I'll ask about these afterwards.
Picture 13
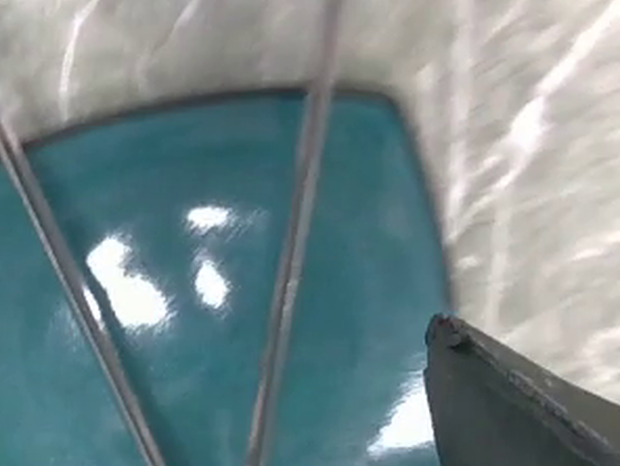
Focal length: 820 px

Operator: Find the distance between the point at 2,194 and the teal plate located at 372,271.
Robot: Approx. 13.0 cm
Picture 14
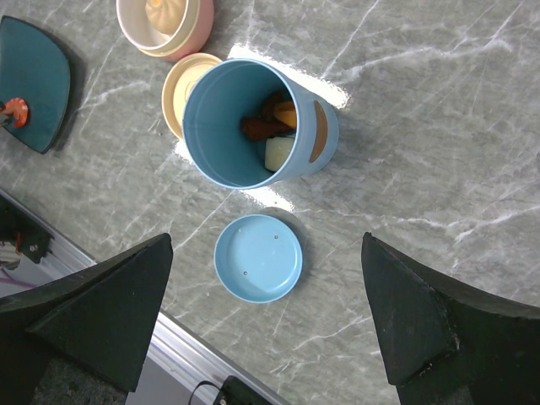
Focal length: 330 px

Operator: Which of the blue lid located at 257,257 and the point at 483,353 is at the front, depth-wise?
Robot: The point at 483,353
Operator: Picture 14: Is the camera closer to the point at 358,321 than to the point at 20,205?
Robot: Yes
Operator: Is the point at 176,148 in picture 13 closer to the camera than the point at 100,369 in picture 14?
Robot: No
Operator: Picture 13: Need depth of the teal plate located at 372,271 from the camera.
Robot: Approx. 29.7 cm
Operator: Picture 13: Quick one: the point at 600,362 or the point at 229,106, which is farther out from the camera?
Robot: The point at 600,362
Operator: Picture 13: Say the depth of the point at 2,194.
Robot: Approx. 25.9 cm
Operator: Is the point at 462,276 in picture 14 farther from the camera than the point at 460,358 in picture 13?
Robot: Yes
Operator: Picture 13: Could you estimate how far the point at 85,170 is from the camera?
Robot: Approx. 26.4 cm
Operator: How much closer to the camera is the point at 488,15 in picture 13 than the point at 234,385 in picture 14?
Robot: 19.2 cm
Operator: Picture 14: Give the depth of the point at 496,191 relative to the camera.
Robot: Approx. 34.1 cm
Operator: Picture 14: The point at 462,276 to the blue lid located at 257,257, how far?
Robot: Approx. 24.2 cm
